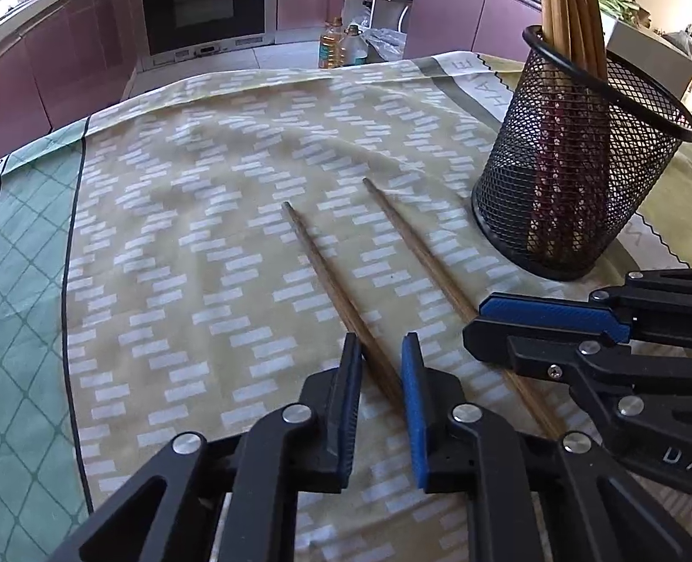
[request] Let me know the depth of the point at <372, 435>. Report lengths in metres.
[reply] 0.113 metres.
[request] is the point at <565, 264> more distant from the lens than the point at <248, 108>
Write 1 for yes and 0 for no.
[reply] 0
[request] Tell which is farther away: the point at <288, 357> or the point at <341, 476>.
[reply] The point at <288, 357>.
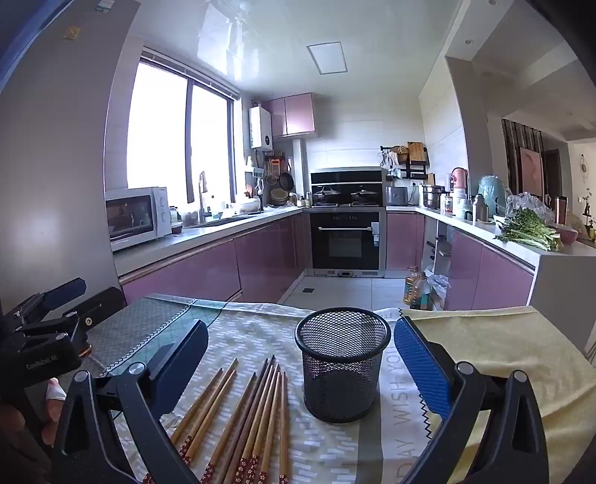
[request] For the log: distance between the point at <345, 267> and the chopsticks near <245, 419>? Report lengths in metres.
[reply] 2.320 metres.
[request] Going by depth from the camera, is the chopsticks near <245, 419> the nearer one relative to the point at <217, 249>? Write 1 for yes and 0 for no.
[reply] 1
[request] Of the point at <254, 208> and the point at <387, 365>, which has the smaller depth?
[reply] The point at <387, 365>.
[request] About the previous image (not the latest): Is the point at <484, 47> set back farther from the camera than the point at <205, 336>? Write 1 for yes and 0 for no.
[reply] 1
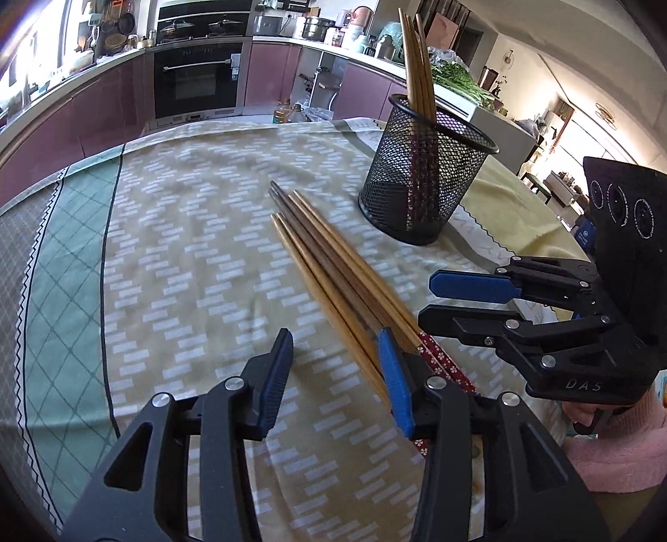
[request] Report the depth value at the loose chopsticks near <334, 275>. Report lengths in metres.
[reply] 0.154 metres.
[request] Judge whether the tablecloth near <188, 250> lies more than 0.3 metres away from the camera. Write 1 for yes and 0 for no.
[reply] 0
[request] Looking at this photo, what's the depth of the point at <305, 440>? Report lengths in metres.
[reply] 0.097 metres.
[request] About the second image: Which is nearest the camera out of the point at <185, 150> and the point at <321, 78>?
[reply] The point at <185, 150>.
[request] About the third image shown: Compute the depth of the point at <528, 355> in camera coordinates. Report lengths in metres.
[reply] 0.080 metres.
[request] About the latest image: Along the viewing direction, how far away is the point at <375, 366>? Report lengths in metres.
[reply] 0.126 metres.
